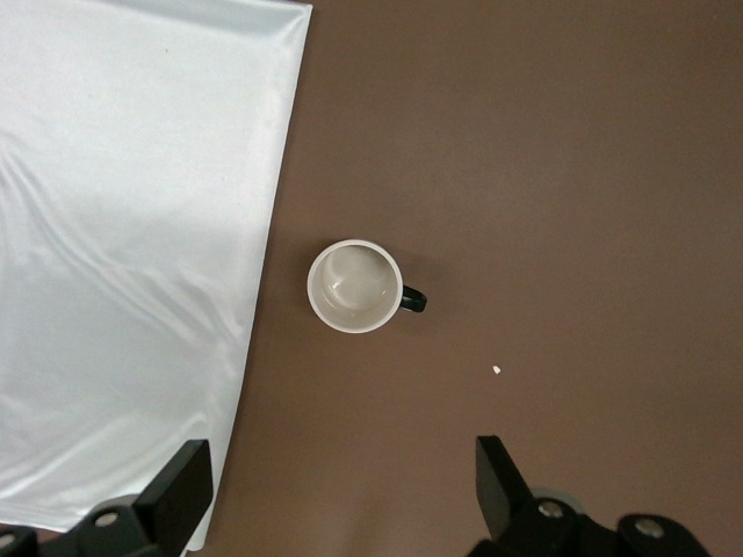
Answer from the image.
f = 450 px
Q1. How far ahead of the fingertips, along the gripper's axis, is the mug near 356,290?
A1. 37.0 centimeters in the pointing direction.

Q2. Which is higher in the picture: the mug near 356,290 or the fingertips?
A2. The mug near 356,290 is higher in the picture.

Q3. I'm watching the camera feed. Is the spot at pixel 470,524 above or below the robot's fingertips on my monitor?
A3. The spot at pixel 470,524 appears below the robot's fingertips in the photo.

